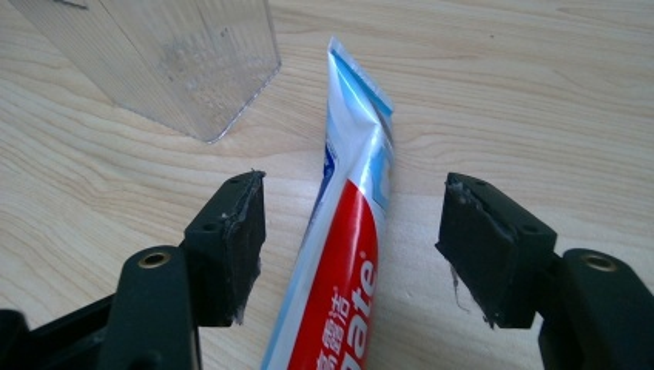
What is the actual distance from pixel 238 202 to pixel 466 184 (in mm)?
61

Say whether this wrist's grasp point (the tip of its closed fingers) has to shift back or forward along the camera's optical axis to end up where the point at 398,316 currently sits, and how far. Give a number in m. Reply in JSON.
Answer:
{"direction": "forward", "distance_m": 0.027}

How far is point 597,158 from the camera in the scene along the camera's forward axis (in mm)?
164

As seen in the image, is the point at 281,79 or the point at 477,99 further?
the point at 281,79

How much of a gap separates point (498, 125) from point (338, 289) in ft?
0.437

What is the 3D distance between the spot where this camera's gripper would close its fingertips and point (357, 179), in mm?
17

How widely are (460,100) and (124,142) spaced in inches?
8.21

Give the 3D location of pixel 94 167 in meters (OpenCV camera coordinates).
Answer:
(-0.142, -0.011, 0.205)

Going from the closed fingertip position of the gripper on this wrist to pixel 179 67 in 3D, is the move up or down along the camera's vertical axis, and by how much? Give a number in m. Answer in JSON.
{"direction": "up", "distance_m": 0.062}

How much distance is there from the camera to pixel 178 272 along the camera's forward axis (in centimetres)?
6.3

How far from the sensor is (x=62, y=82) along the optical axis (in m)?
0.256

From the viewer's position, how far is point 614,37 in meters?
0.204

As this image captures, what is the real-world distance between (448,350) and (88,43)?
215mm

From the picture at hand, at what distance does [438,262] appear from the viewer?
0.485ft

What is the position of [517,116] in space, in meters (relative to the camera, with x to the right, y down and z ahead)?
(0.105, -0.038, 0.183)

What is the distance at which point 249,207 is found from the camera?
0.086 metres

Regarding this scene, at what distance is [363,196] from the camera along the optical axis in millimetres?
123

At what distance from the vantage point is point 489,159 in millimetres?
171

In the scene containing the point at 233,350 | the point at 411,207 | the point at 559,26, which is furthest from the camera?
the point at 559,26

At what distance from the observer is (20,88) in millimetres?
258

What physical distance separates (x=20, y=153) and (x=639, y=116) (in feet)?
1.206

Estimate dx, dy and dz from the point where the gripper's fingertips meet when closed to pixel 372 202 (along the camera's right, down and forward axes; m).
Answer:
(0.008, 0.000, 0.011)

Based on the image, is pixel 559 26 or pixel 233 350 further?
pixel 559 26

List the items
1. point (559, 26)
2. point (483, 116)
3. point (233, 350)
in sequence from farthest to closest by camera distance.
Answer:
point (559, 26) → point (483, 116) → point (233, 350)

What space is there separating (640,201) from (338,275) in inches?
5.72

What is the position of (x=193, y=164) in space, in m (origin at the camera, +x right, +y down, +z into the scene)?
(-0.077, -0.012, 0.195)
